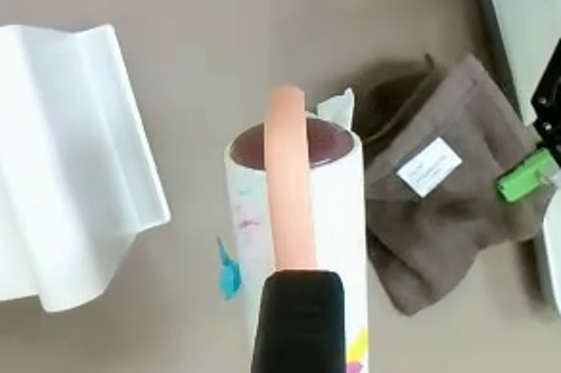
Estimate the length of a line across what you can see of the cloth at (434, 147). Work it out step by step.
Actual size ~ 14.0 cm
Edges: (408, 68), (472, 262)
Apparent size = sqrt((472 - 408)**2 + (262 - 68)**2) = 204 px
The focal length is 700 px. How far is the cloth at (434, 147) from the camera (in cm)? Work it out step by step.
Distance from the camera = focal length * actual size / apparent size = 700 * 14.0 / 204 = 48.0 cm
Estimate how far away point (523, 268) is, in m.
0.541
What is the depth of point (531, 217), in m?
0.439
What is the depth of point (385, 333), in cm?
46.5
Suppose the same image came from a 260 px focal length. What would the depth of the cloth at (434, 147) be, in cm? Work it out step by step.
Distance from the camera = focal length * actual size / apparent size = 260 * 14.0 / 204 = 17.8 cm
